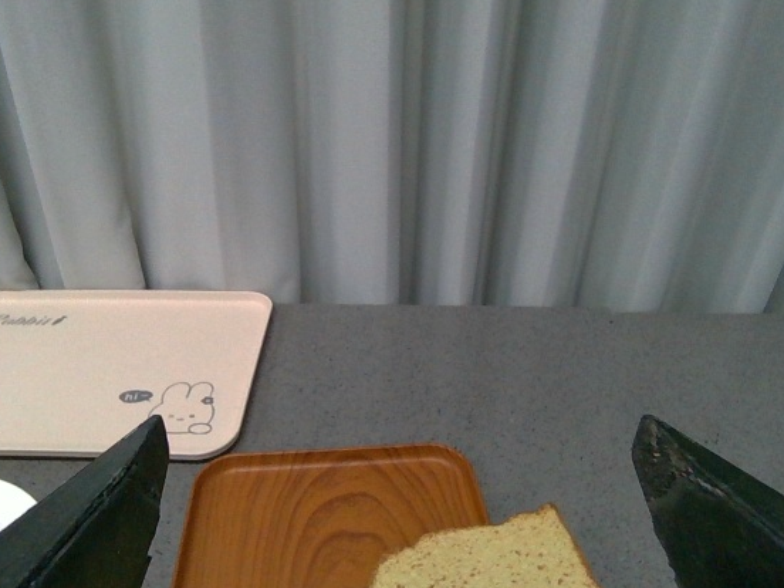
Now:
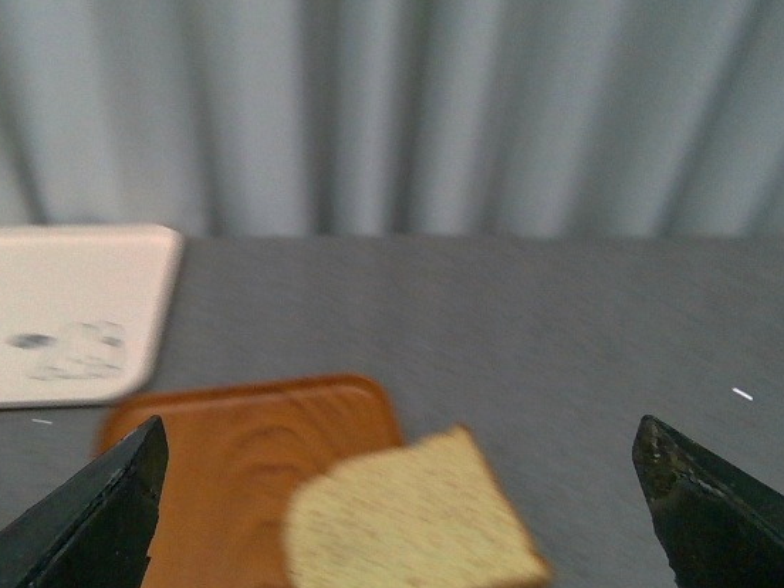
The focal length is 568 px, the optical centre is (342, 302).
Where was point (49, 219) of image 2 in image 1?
[155, 283]
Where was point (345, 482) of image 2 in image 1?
[430, 555]
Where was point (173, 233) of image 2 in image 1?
[267, 299]
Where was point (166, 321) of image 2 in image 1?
[257, 383]
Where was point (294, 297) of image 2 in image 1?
[379, 365]
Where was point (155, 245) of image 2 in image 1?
[250, 309]
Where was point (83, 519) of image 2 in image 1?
on the gripper
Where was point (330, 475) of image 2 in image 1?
[414, 547]
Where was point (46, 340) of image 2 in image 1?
[146, 396]
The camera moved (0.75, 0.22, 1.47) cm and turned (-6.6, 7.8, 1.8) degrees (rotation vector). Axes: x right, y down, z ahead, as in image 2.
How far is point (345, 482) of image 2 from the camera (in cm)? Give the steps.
In image 1: (430, 555)
Lens distortion: small
Corrected for the turn = (430, 555) rotated by (6.6, -7.8, -1.8) degrees = (356, 476)
Parallax in x = 356 - 345 = 11 px
Pixels from centre = 356 - 342 = 14 px
Depth = (focal length * move right - pixels from centre * move ahead) / parallax = (568 * 0.75 - 14 * 1.47) / 11 = (426 - 20.58) / 11 = 405.42 / 11 = 36.9 cm
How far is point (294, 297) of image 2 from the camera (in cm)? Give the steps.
In image 1: (379, 365)
Lens distortion: small
Corrected for the turn = (379, 365) rotated by (6.6, -7.8, -1.8) degrees = (302, 299)
Parallax in x = 302 - 294 = 8 px, too small to triangulate
Depth by eye ≈ 57.1 cm
